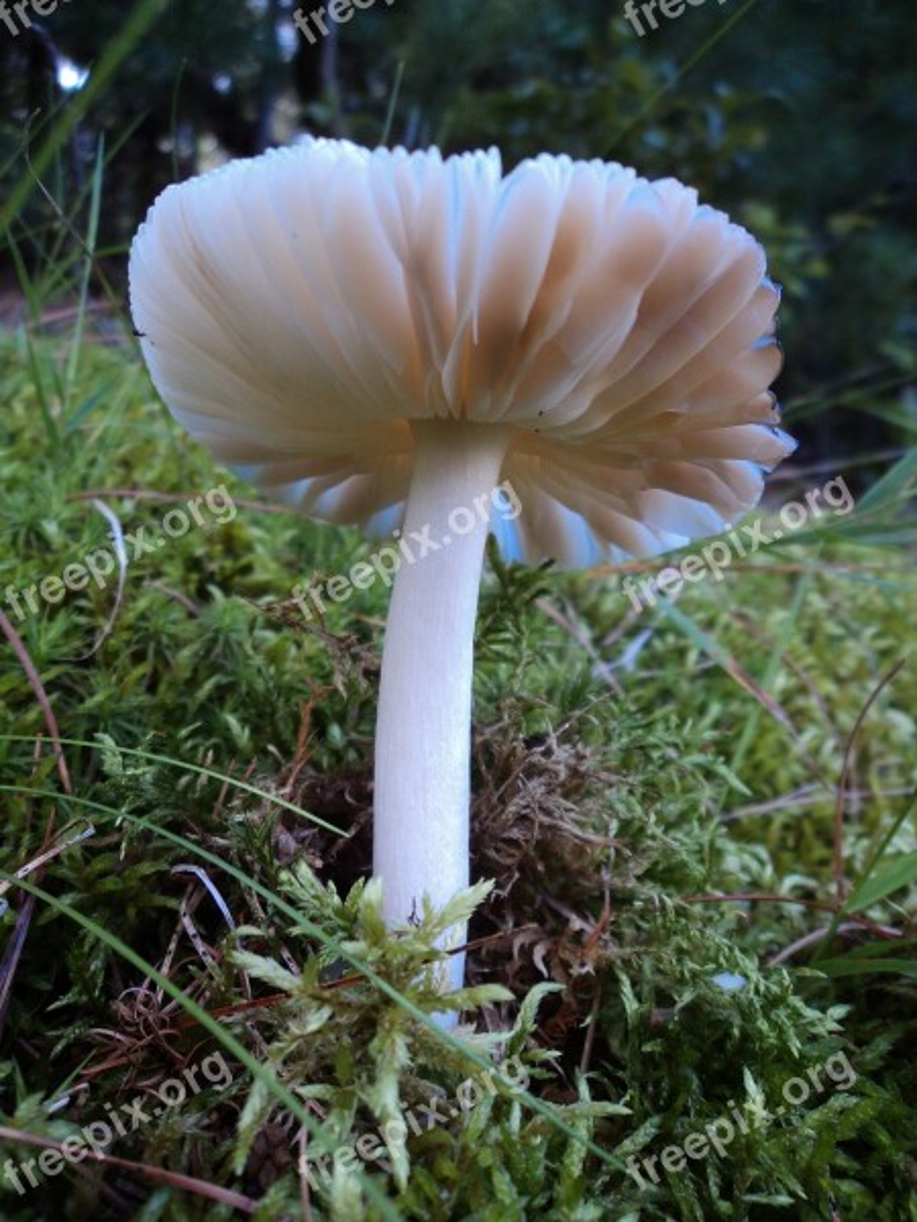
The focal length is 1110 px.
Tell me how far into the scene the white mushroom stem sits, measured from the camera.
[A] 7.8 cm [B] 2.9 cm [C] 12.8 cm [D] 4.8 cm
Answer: C
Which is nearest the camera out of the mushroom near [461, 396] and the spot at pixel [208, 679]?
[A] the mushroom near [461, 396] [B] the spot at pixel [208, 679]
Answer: A
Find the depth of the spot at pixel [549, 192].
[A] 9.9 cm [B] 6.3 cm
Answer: A
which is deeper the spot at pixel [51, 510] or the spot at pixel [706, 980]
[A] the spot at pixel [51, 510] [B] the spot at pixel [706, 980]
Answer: A
